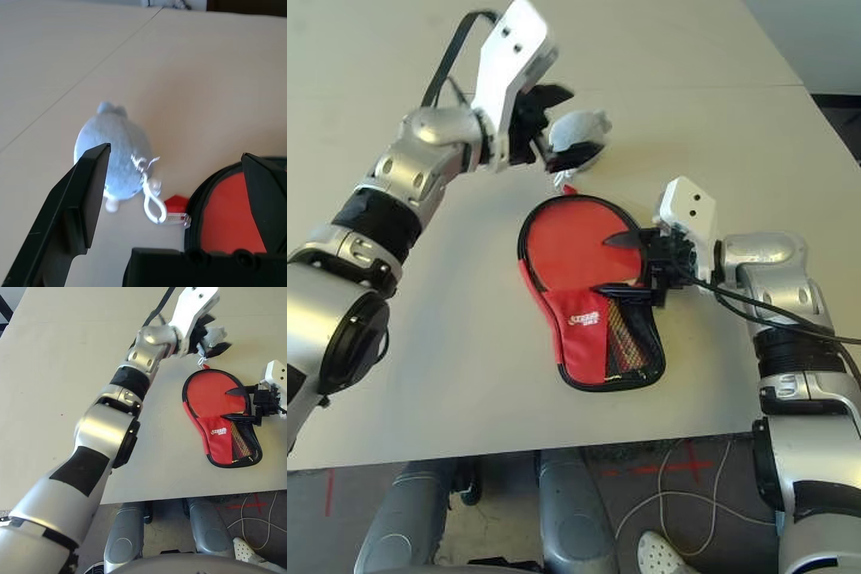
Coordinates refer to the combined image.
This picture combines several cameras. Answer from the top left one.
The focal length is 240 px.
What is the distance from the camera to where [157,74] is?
0.41m

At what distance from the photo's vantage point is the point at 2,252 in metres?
0.23

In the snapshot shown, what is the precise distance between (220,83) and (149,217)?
247 mm

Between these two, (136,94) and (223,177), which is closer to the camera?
(223,177)

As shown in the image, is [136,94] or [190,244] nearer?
[190,244]

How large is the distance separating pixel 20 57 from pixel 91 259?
18.99 inches

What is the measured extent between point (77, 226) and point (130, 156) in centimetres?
12.0

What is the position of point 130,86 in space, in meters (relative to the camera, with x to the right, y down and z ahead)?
(-0.021, -0.095, 0.397)

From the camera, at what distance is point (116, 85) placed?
401mm

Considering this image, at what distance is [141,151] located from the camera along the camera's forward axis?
8.10 inches

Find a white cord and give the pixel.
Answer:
(154, 206)

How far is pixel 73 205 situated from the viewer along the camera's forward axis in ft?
0.25

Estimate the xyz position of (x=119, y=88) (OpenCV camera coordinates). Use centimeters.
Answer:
(-3.9, -9.2, 39.6)

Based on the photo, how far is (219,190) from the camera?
0.23 metres

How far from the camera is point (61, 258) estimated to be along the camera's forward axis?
75mm

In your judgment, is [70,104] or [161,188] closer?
[161,188]

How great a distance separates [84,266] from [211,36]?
1.535ft

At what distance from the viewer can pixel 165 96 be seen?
1.207 ft
